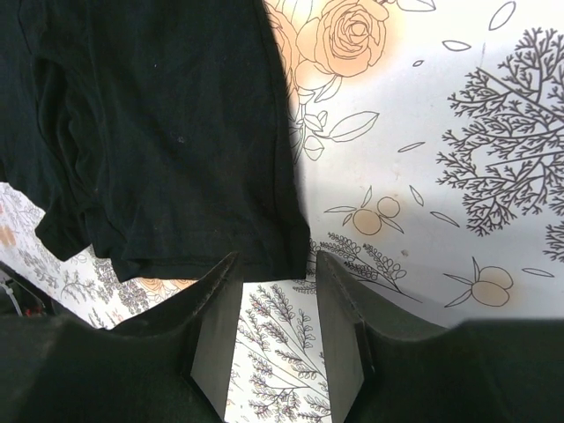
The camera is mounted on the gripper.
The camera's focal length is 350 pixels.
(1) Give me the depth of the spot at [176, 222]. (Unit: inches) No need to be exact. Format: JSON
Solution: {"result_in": 8}
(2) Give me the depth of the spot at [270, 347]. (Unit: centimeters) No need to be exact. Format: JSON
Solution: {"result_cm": 19}
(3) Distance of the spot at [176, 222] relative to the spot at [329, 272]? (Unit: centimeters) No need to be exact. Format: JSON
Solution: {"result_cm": 11}
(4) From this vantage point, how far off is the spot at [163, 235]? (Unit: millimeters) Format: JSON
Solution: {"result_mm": 208}
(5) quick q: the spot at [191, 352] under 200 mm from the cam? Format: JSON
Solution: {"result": true}
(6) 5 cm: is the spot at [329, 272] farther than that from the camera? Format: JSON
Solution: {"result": true}
